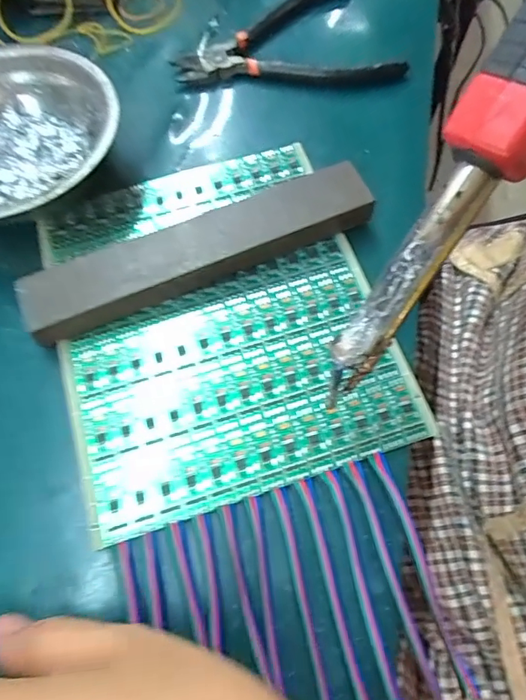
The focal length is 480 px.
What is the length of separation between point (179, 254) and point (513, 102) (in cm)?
15.8

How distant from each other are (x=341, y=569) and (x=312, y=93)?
0.29m

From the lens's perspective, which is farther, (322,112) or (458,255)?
(458,255)

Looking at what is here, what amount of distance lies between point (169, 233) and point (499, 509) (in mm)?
231

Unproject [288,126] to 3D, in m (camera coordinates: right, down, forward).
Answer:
(0.017, -0.146, 0.310)

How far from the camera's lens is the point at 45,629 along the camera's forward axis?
0.16 meters

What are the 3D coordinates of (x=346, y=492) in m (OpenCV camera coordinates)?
(0.038, 0.065, 0.217)

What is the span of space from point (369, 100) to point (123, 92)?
16.4 centimetres

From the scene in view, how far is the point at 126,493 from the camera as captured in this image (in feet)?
0.71

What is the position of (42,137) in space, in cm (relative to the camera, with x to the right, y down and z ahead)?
(-13.0, -12.5, 28.0)

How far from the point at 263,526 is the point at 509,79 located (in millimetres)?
192

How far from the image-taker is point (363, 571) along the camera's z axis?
0.673 feet

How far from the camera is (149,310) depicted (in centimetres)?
25.4

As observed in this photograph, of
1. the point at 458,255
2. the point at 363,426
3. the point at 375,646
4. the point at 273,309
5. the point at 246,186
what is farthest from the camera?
the point at 458,255

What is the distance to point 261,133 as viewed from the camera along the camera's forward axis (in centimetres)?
30.8

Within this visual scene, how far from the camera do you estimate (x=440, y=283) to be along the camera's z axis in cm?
34.5

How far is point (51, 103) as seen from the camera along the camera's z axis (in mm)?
301

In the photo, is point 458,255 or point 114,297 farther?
point 458,255

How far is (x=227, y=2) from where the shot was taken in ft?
1.17

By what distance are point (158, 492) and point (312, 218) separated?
15.7 cm

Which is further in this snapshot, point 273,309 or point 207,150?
point 207,150

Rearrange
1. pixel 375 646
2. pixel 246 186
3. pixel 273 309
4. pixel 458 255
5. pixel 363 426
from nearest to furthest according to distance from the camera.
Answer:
pixel 375 646
pixel 363 426
pixel 273 309
pixel 246 186
pixel 458 255

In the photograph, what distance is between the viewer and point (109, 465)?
22.3 cm
